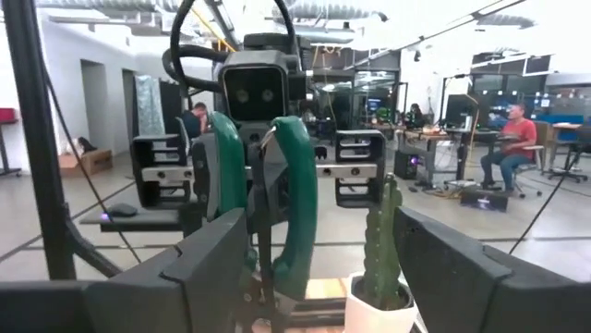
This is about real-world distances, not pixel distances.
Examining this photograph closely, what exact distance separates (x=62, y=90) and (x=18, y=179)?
1626 millimetres

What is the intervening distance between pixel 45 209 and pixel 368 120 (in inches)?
231.64

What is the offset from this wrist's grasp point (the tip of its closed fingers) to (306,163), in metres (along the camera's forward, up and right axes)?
(0.017, 0.021, -0.005)

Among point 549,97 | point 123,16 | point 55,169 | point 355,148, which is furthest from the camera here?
point 549,97

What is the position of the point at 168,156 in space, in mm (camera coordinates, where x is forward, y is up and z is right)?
(229, 9, -96)

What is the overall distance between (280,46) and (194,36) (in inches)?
224.92

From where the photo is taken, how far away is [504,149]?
4181 mm

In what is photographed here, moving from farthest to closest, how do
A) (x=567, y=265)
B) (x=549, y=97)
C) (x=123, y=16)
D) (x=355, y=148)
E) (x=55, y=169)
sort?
(x=549, y=97), (x=123, y=16), (x=567, y=265), (x=55, y=169), (x=355, y=148)

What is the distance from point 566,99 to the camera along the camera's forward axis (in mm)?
5278

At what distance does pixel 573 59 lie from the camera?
5.151 m

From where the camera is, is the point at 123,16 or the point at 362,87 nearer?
the point at 123,16

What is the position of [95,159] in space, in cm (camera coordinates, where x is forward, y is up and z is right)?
(522.8, 15.2, -348.6)

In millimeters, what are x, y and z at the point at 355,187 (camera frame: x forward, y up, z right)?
(228, -15, 48)

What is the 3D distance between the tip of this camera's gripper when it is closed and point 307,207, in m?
0.023

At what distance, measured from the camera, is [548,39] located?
203.99 inches

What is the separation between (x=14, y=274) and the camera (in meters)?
2.314

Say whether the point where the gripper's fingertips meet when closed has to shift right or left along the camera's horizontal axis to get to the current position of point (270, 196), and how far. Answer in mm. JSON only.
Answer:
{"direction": "left", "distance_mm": 23}

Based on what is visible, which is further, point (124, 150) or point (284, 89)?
point (124, 150)

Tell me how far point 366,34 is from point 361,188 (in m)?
6.009

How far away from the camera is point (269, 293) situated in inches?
6.12

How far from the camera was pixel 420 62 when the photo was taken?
223.34 inches

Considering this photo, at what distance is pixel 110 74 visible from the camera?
550.3cm

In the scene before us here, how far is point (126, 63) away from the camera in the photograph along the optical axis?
18.848ft

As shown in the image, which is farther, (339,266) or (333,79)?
(333,79)

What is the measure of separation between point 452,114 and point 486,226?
1.867 meters

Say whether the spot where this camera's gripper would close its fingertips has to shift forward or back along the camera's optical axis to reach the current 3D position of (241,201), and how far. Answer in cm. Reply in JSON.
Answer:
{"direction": "forward", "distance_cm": 2.7}

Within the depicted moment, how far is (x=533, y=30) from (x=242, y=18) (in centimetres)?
506.3
